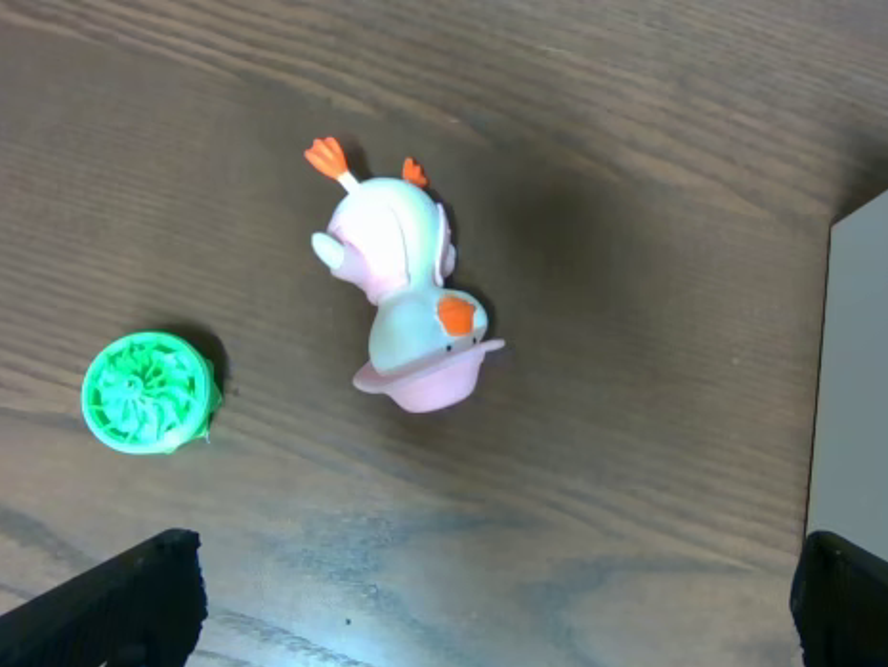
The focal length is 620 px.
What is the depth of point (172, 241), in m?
0.30
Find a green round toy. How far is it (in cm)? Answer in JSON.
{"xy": [151, 398], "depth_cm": 25.7}
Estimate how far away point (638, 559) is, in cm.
28.9
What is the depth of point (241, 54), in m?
0.33
